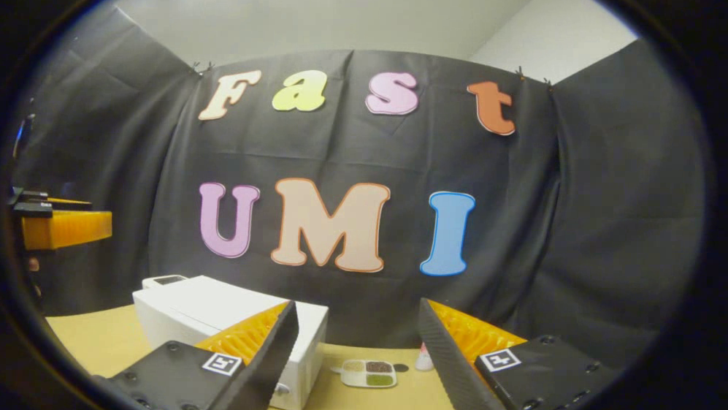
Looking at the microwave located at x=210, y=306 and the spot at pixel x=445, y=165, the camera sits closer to the microwave located at x=210, y=306.
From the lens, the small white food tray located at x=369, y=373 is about 0.520 m away.
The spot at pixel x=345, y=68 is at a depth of 0.764 m.
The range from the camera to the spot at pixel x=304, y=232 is 0.706 m.
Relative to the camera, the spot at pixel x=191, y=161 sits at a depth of 0.749 m.
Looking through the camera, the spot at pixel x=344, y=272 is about 0.698 m away.
